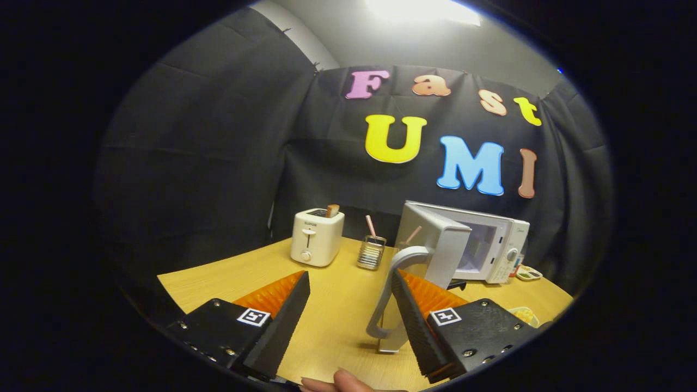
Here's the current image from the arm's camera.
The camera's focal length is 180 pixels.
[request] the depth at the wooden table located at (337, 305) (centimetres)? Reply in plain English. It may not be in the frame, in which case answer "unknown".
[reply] I'd say 32.1 cm.
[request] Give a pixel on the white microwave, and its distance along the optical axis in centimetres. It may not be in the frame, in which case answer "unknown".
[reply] (493, 245), 38.9 cm
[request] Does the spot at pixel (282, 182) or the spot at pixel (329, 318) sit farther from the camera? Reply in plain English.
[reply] The spot at pixel (282, 182) is farther.
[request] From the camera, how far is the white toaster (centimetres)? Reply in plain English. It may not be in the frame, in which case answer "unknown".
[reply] 47.7 cm.
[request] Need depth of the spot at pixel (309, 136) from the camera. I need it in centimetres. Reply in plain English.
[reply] Looks like 92.6 cm.
